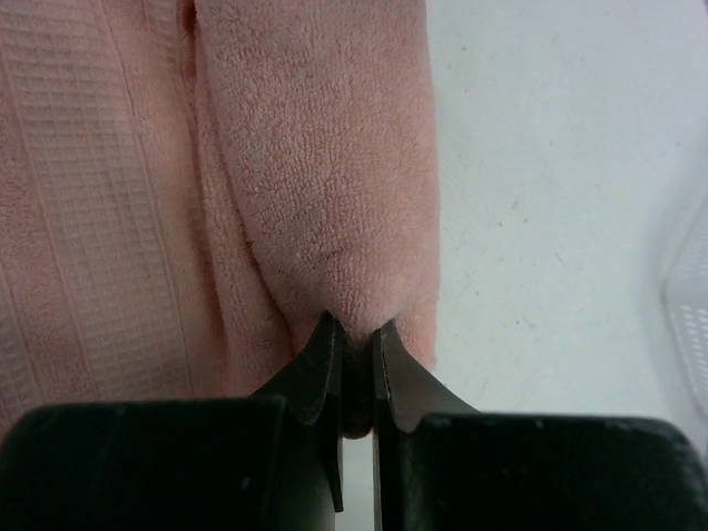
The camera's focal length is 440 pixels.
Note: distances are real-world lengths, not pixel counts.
- Based on this photo, what's the distance between the point at (459, 257) and the point at (274, 106)? Roughly is fine.
- 16cm
- depth from camera for the point at (573, 274)
Roughly is fine.
- 33cm
- How distant is the point at (365, 90) from the point at (390, 351)? Roughly is fine.
- 8cm
- Camera-to-point at (274, 106) range? Roughly is fine.
- 13cm
- If I'm looking through this camera, how far away is the point at (459, 257)? Roughly is fine.
- 26cm
- Find the depth of the point at (99, 18). Roughly is fine.
- 15cm
- Tell me which of the point at (365, 90) and the point at (519, 35) sits nearer to the lens.
- The point at (365, 90)
- Compute the depth of the point at (390, 351) in camera coordinates. Roughly is fine.
- 11cm
